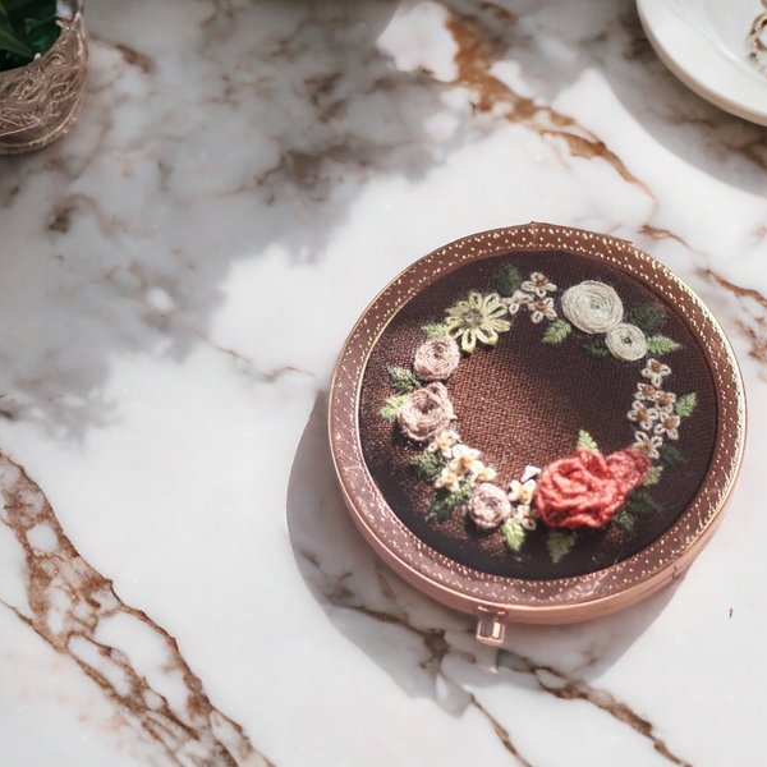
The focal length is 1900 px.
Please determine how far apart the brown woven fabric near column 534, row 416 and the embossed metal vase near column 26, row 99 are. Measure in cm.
Close to 10.8 cm.
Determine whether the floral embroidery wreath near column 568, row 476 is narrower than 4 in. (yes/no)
yes
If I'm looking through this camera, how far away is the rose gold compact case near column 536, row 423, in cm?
Maybe 32.2 cm.
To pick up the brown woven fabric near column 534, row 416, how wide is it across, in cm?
6.0 cm wide.
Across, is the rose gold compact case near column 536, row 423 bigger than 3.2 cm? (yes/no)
yes
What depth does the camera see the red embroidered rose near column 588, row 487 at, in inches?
Roughly 12.3 in.
